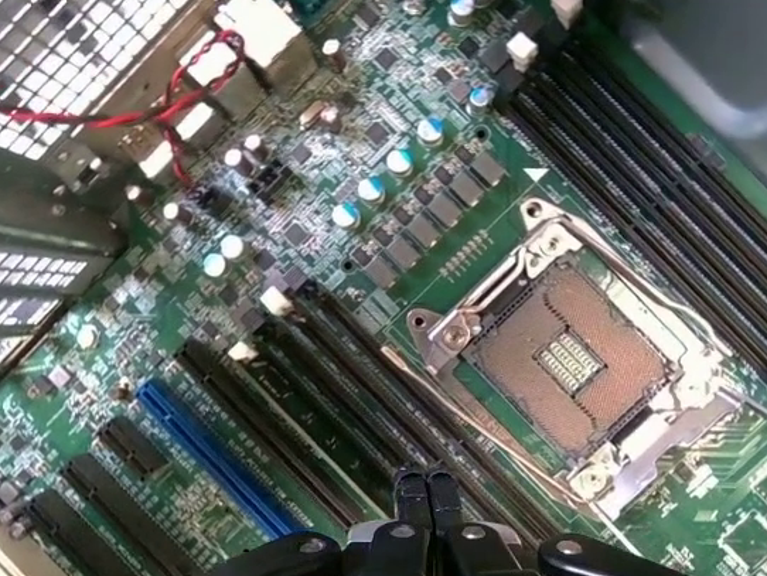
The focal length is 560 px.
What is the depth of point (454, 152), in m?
0.197
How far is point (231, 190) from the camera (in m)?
0.203
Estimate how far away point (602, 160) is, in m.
0.189
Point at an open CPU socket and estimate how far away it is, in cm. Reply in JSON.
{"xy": [576, 347], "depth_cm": 19.6}
